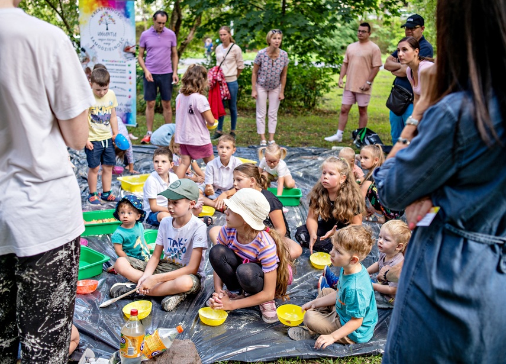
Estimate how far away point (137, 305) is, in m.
3.117
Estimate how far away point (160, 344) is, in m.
2.477
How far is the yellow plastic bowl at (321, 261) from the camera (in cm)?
388.7
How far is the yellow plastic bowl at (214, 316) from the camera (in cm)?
302.7
